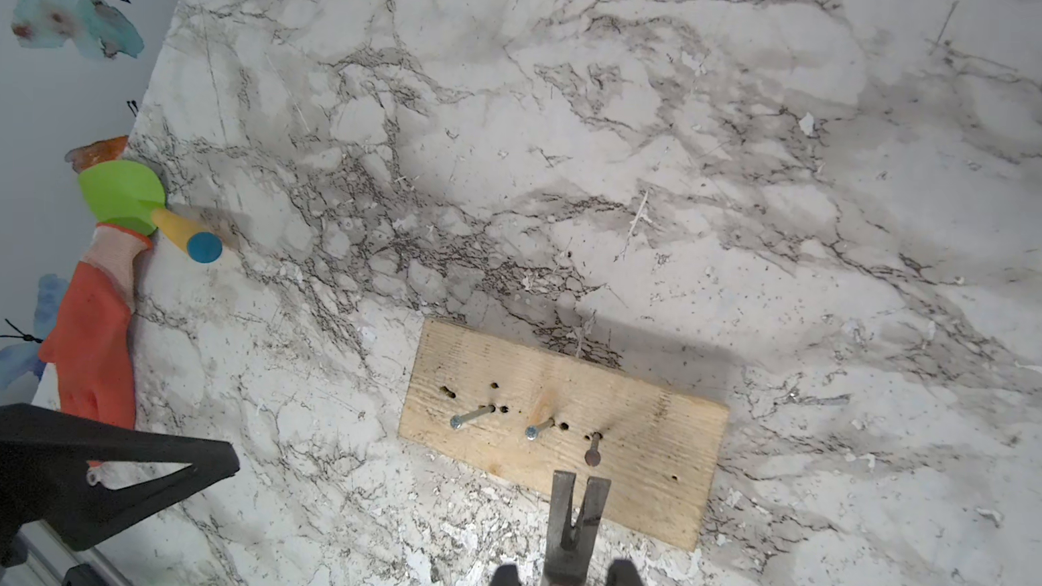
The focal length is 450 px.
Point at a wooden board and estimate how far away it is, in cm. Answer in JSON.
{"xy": [658, 426], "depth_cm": 26.5}
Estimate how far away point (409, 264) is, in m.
0.36
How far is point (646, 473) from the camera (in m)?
0.26
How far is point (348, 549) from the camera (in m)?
0.36
